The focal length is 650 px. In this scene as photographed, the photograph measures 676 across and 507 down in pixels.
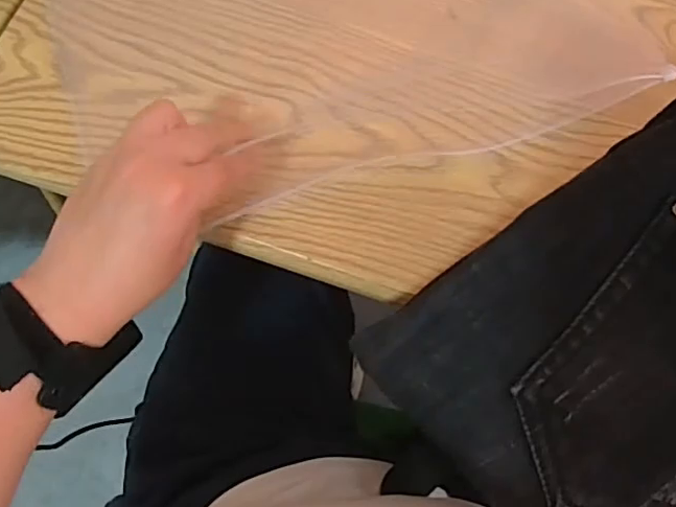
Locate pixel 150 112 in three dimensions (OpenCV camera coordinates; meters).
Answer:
(-0.094, -0.072, 0.309)

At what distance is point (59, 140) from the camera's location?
1.263 feet

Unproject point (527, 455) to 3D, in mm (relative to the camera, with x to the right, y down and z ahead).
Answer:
(92, 98, 294)

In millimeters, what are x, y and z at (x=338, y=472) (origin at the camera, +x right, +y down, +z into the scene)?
(-1, 152, 432)

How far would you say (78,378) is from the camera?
0.292 meters

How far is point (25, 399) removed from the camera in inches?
10.52

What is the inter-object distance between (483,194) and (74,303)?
241 mm

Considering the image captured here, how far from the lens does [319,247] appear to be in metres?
0.369

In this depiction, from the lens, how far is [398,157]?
15.25 inches

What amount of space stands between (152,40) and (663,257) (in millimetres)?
342

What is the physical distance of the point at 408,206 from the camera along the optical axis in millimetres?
380

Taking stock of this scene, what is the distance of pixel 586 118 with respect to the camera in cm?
39.9

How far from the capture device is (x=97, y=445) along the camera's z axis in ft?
3.353

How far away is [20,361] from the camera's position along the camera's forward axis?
0.260m
